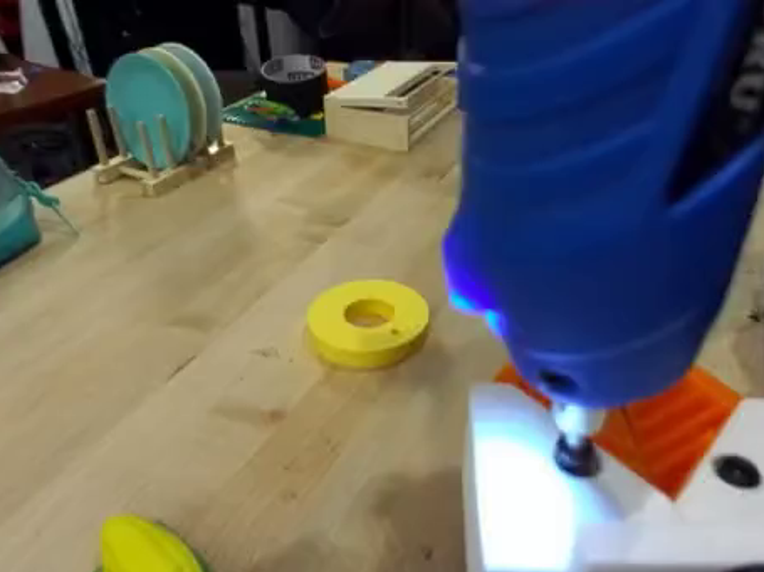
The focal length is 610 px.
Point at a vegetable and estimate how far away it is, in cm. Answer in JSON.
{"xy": [155, 562], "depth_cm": 27.2}
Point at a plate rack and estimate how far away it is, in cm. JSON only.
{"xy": [165, 178], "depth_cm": 64.0}
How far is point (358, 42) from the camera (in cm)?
177.5
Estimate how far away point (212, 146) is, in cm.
69.6
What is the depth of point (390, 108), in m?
0.728
